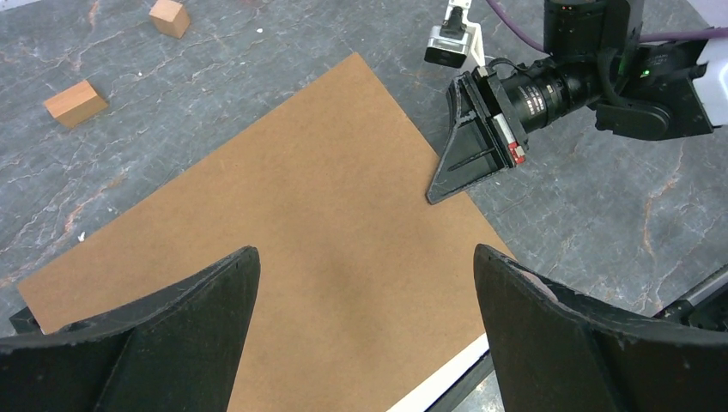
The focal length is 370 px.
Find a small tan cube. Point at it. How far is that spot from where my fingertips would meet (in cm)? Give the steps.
Where the fingertips would meet: at (365, 253), depth ≈ 14.9 cm
Small tan cube: at (76, 103), depth ≈ 40.5 cm
Forward = object depth - fingertip depth = 40.5 - 14.9 = 25.6 cm
Right of the fingertips ≈ -32.2 cm
Down from the fingertips ≈ -13.3 cm
Total distance = √(forward² + right² + down²) = √(25.6² + (-32.2)² + (-13.3)²) = 43.2 cm
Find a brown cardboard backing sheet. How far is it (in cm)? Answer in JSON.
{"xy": [306, 190], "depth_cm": 37.0}
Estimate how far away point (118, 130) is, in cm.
42.7
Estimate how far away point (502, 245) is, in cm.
37.0
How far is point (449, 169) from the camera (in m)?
0.362
